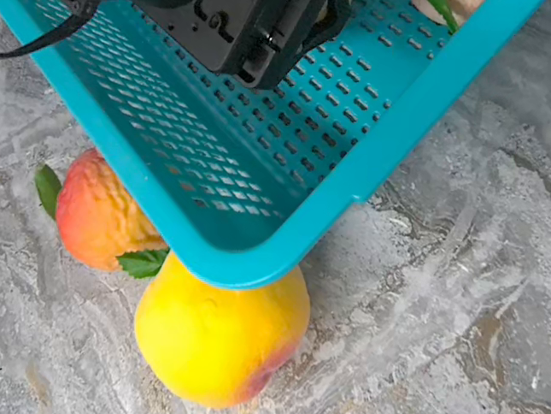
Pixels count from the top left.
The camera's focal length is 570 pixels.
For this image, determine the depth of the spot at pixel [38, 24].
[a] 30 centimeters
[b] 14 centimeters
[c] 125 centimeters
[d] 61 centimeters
[a] 30 centimeters
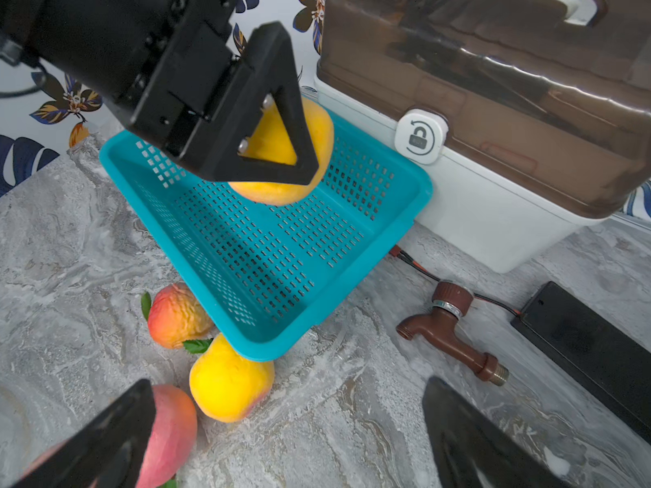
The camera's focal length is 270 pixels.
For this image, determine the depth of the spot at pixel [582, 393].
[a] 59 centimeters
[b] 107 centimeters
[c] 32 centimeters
[c] 32 centimeters
